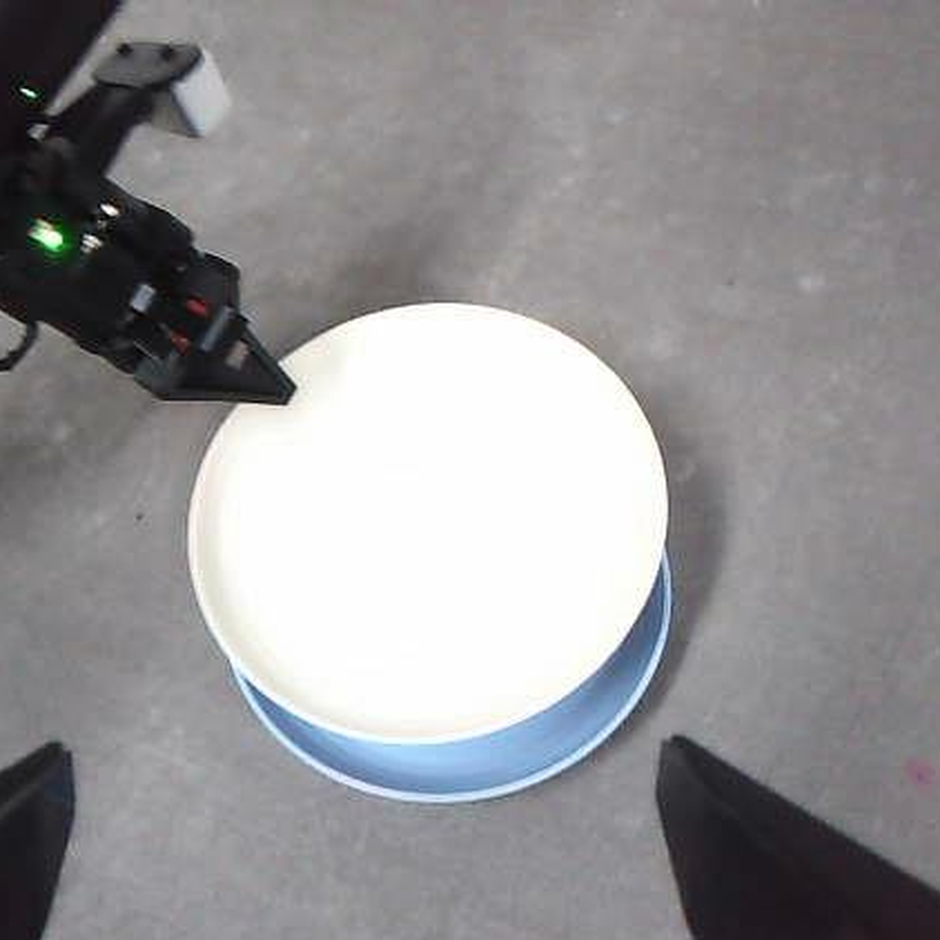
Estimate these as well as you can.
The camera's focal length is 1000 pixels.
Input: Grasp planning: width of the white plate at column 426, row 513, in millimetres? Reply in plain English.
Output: The real width of the white plate at column 426, row 513 is roughly 202 mm.
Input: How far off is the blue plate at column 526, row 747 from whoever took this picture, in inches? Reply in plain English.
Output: From where the picture was taken, the blue plate at column 526, row 747 is about 16.5 in away.
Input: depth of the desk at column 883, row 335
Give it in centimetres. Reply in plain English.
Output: Seen from the camera, the desk at column 883, row 335 lies at a depth of 51.5 cm.
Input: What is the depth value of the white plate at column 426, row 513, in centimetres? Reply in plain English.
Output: Looking through the camera, the white plate at column 426, row 513 is about 44.4 cm away.
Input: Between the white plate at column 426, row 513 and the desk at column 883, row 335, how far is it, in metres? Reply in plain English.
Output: The estimated distance from the white plate at column 426, row 513 to the desk at column 883, row 335 is 0.264 m.
